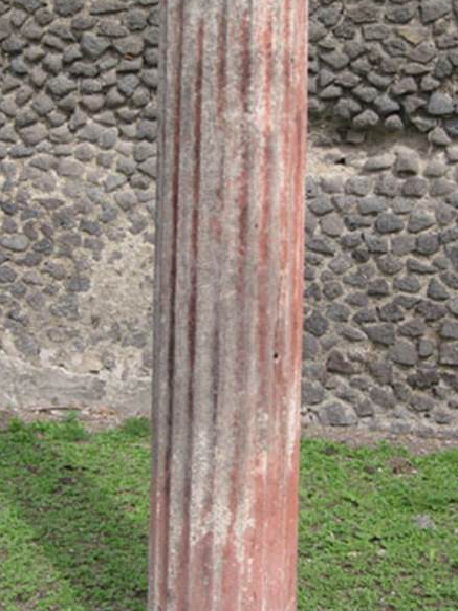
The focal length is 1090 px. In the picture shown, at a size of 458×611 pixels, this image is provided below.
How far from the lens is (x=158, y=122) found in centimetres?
323

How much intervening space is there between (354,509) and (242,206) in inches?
105

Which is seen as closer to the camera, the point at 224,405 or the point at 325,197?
the point at 224,405

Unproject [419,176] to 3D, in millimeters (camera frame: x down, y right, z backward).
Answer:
(-797, 1179, -6740)

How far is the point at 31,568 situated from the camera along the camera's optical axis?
4.47 metres

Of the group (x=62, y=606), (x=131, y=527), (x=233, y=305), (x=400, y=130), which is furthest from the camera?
(x=400, y=130)

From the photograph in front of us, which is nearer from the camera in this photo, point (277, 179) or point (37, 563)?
point (277, 179)

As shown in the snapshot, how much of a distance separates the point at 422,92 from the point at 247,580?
4.20 m

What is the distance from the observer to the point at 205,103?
306 cm

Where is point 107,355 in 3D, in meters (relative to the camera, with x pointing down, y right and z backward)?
(0.33, -0.79, -7.07)

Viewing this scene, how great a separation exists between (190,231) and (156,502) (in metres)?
0.82

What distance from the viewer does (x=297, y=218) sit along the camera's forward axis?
10.4 feet

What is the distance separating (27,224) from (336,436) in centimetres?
243

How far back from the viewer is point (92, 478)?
5.71m

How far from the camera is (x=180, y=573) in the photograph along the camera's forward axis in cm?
320

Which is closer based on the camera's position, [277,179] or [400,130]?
[277,179]

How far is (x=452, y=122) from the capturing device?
21.8 feet

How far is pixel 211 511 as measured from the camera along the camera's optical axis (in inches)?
123

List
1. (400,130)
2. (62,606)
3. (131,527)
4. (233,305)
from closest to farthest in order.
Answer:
(233,305) < (62,606) < (131,527) < (400,130)

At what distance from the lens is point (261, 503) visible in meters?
3.14

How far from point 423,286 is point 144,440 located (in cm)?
195

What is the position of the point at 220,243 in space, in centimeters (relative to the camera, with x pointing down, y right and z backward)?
(-17, -2, -307)

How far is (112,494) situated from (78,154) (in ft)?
8.36
